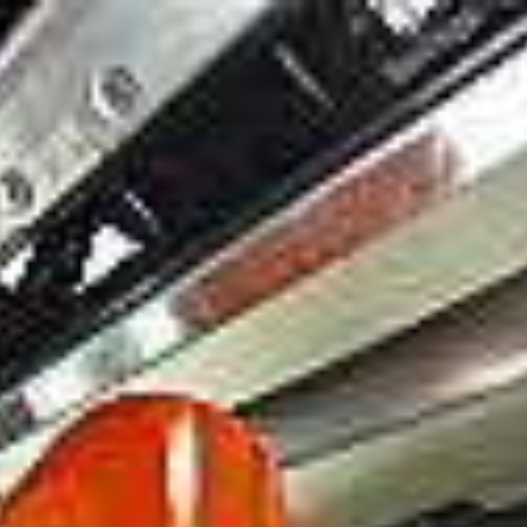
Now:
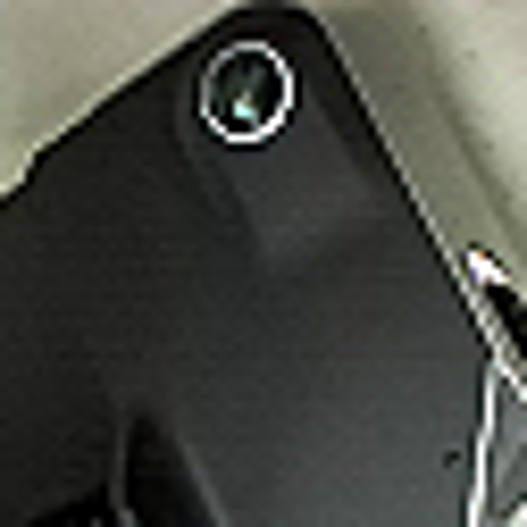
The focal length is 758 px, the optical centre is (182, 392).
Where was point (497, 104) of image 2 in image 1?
out of view
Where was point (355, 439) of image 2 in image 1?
out of view
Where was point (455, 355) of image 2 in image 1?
out of view
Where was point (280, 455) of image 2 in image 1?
out of view
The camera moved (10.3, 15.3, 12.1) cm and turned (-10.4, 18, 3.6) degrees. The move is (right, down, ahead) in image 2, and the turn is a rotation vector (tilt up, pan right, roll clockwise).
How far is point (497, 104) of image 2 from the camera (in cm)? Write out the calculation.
In image 1: out of view, so can't triangulate
Depth by eye ≈ 61.7 cm
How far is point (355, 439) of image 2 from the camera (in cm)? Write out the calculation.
In image 1: out of view, so can't triangulate
Depth by eye ≈ 42.3 cm
